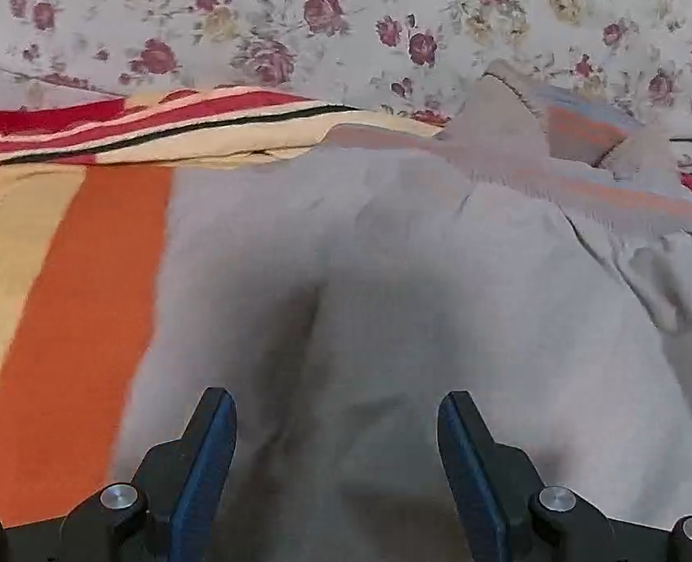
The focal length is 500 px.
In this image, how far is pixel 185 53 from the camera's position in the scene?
11.66 inches

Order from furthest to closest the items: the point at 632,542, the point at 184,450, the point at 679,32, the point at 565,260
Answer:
the point at 679,32 > the point at 565,260 > the point at 184,450 > the point at 632,542

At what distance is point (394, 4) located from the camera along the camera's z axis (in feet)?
0.956

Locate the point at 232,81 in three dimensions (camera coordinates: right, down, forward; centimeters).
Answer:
(-7.4, -13.2, 30.9)

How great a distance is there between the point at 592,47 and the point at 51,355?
38.6 cm

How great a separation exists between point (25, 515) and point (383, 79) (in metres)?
0.315

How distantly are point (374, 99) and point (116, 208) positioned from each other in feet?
0.591

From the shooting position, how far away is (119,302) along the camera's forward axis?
21.8 centimetres

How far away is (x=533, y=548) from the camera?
0.208 feet

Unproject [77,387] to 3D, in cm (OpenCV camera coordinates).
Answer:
(-11.2, 4.4, 18.5)

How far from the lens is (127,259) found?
0.236 meters

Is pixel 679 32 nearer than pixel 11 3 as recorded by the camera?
No

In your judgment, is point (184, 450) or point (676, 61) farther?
point (676, 61)

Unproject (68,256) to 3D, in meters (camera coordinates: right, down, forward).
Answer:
(-0.145, -0.013, 0.233)

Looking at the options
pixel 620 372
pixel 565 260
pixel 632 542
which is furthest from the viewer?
pixel 565 260

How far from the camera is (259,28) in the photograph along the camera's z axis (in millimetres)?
293

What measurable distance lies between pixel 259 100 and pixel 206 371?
0.210 m

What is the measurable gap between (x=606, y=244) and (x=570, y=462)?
11.9cm

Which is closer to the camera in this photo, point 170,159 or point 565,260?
point 565,260

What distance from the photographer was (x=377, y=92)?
31.9 centimetres

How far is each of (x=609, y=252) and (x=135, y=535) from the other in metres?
0.222

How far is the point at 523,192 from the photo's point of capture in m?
0.239

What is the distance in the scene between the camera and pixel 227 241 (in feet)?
0.663
